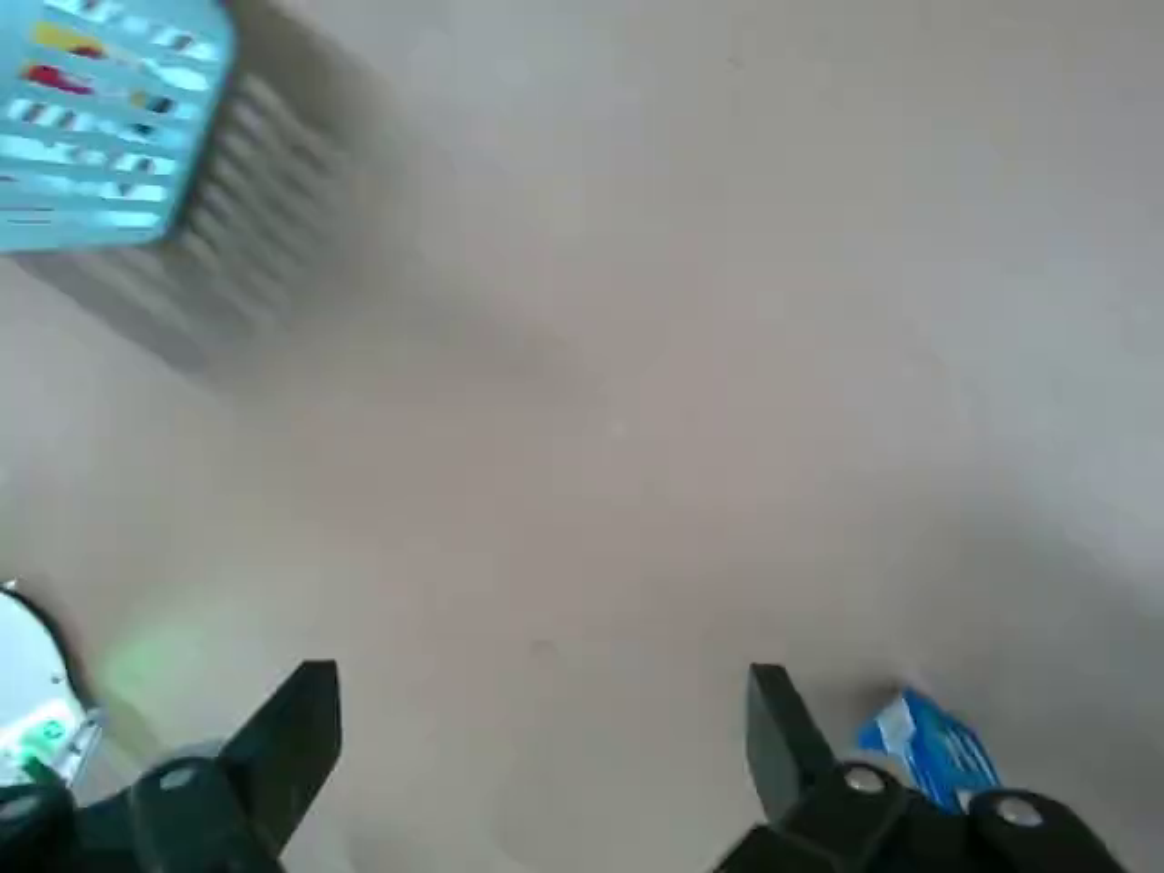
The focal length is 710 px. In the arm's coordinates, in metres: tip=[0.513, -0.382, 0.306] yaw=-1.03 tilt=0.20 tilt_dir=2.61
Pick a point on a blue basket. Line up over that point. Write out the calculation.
Blue basket: pixel (111, 86)
Where the gripper would land: (666, 420)
Gap right in the picture ≈ -0.286 m
Gap up in the picture ≈ 0.188 m
Picture right, in the arm's axes = (cos(yaw), sin(yaw)) = (cos(-1.03), sin(-1.03)) = (0.515, -0.857)
Picture up, in the arm's axes = (-sin(yaw), cos(yaw)) = (0.857, 0.515)
Move = gap right × picture right + gap up × picture up = -0.286 × (0.515, -0.857) + 0.188 × (0.857, 0.515) = (0.014, 0.342) m
New position = tip + move = (0.513, -0.382) + (0.014, 0.342) = (0.527, -0.040) m
Length of the move = √(0.014² + 0.342²) = 0.342 m
Lined up before moving (within 0.02 m)? 0.342 ≥ 0.02, so no
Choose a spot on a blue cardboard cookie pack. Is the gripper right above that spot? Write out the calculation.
Blue cardboard cookie pack: pixel (948, 762)
Where the gripper would land: (666, 420)
Gap right in the picture ≈ 0.172 m
Gap up in the picture ≈ -0.187 m
Picture right, in the arm's axes = (cos(yaw), sin(yaw)) = (cos(-1.03), sin(-1.03)) = (0.515, -0.857)
Picture up, in the arm's axes = (-sin(yaw), cos(yaw)) = (0.857, 0.515)
Move = gap right × picture right + gap up × picture up = 0.172 × (0.515, -0.857) + (-0.187) × (0.857, 0.515) = (-0.072, -0.244) m
New position = tip + move = (0.513, -0.382) + (-0.072, -0.244) = (0.441, -0.626) m
Length of the move = √((-0.072)² + (-0.244)²) = 0.254 m
Lined up (within 0.02 m)? 0.254 ≥ 0.02, so no
